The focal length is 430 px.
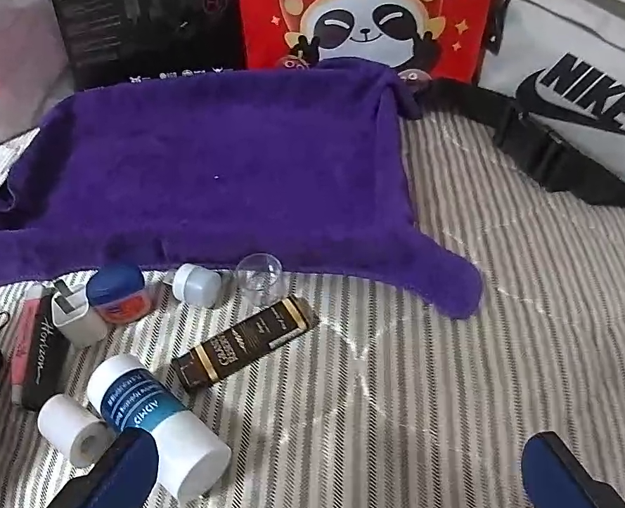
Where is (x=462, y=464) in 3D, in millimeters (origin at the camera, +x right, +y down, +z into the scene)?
(73, 102, 185)

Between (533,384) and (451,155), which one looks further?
(451,155)

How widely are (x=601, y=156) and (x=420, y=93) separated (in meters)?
0.175

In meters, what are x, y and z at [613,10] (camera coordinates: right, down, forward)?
(0.237, -0.212, 0.250)

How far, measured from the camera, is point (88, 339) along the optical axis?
0.782 feet

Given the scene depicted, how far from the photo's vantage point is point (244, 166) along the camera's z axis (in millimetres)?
335

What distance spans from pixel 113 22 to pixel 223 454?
1.407 feet

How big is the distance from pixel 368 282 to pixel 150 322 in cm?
13.5

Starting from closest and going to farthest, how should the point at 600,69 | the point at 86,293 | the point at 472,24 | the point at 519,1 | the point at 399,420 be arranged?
the point at 399,420 < the point at 86,293 < the point at 600,69 < the point at 519,1 < the point at 472,24

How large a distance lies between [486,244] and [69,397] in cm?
27.5

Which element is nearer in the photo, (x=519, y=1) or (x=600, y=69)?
(x=600, y=69)

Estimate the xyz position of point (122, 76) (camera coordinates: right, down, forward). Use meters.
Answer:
(-0.214, -0.206, 0.429)

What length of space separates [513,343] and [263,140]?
0.822 feet

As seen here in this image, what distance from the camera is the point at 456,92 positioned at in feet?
1.246

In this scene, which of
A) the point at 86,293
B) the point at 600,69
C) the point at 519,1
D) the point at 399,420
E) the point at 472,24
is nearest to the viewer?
the point at 399,420

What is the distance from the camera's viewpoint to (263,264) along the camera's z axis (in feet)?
0.842

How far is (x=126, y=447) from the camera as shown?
91mm

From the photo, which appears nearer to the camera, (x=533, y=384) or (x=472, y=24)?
(x=533, y=384)

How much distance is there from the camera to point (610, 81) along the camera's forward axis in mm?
276

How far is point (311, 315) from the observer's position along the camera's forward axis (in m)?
0.245

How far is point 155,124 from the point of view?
0.389 m

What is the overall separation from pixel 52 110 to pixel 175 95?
0.140m

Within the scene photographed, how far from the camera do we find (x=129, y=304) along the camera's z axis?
0.239 metres
